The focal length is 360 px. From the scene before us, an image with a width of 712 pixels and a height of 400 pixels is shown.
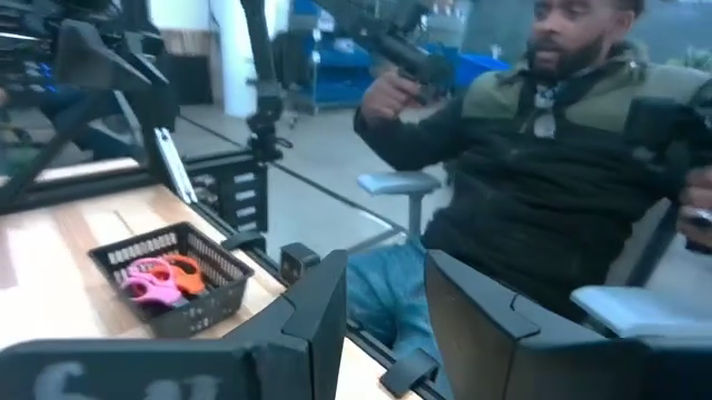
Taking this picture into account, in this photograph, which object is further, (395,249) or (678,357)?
(395,249)

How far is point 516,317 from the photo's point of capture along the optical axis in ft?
0.214

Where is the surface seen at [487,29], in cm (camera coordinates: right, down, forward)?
(118.2, -159.7, 327.5)

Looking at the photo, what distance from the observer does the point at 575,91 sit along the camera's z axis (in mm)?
678

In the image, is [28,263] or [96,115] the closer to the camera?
[28,263]

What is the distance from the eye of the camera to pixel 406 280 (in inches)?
30.67

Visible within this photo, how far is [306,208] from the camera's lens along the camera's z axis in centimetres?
234.5

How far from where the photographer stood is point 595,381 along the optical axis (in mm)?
43

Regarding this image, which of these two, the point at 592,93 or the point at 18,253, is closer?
the point at 18,253

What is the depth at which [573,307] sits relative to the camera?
0.718m

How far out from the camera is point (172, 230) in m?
0.454

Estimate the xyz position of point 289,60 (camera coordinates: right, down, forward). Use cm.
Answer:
(-71.0, -147.5, 369.6)

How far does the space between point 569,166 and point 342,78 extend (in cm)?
387.6

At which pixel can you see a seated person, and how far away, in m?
(557,190), 0.679 m

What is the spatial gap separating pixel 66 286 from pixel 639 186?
2.961 ft

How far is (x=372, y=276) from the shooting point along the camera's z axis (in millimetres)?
808

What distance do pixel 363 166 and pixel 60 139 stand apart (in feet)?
8.702

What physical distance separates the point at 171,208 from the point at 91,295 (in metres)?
0.226
